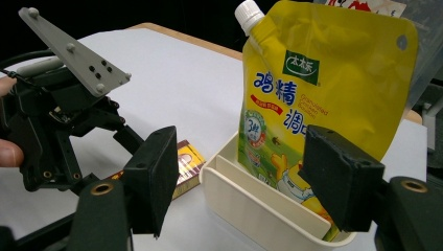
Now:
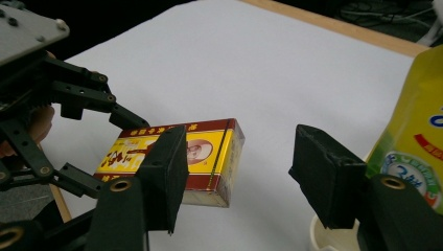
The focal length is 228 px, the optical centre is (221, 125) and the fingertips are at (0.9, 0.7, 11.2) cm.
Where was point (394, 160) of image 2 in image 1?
[246, 117]
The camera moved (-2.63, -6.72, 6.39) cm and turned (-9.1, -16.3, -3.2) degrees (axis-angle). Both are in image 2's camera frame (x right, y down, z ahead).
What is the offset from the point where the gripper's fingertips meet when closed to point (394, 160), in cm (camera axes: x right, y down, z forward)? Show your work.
Match in image 1: (246, 117)
Lens distortion: small
Without the rotation = (246, 117) rotated by (9.1, 16.3, 3.2) degrees = (319, 81)
Shift in y = 81 - 160 = -79 px
Pixels from centre = 81 - 125 = -44 px
Depth = (focal length * move down - pixels from centre * move ahead) / shift = (228 * (-6.72) - (-44) * 6.39) / (-79) = (-1532.16 - (-281.16)) / (-79) = -1251 / (-79) = 15.8 cm
Right of the camera ~ 12.2 cm
Down from the camera ~ 2.5 cm
From the fingertips = (right, down, depth) - fingertips = (12.2, 2.5, 15.8) - (0.9, 0.7, 11.2) = (11.3, 1.8, 4.6) cm
Is that point where the fingertips would close? no
